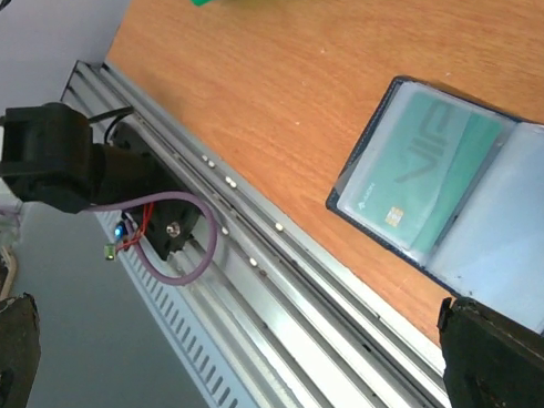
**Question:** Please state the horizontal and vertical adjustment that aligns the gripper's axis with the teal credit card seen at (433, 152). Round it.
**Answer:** 12 centimetres right, then 3 centimetres down

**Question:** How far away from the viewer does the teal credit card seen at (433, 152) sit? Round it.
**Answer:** 26 centimetres

